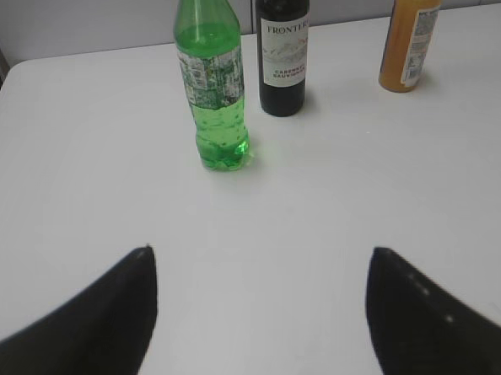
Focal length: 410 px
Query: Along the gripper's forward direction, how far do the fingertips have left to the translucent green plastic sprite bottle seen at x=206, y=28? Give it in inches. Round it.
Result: 11 in
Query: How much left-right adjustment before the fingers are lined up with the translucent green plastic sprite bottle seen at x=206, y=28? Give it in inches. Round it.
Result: left: 2 in
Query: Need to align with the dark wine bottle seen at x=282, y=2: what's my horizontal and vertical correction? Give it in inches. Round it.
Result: right: 1 in and up: 3 in
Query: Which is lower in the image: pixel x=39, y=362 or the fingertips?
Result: pixel x=39, y=362
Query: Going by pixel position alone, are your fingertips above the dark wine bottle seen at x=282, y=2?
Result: no
